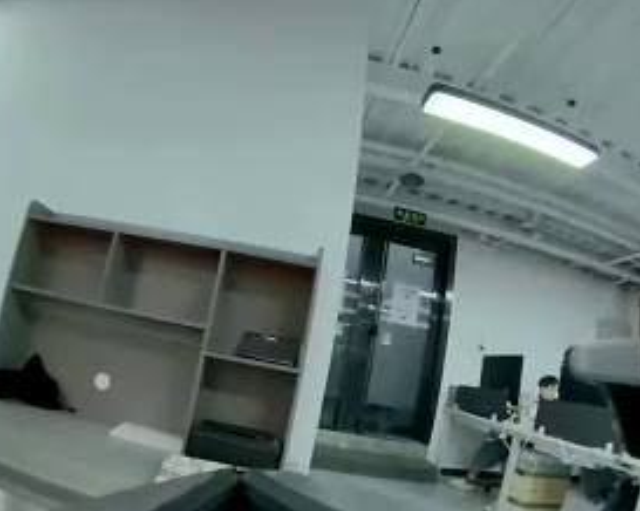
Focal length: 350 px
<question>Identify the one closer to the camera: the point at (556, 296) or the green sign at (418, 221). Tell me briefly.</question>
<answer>The green sign at (418, 221), by the look of it.</answer>
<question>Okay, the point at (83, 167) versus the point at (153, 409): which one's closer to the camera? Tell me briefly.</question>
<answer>The point at (153, 409), it seems.</answer>
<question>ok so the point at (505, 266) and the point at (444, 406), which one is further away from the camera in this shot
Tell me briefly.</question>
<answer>That would be the point at (505, 266).</answer>
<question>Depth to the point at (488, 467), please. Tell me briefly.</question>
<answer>That's 2.9 metres.</answer>
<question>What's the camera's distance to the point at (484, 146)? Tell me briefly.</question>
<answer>Close to 2.9 metres.</answer>
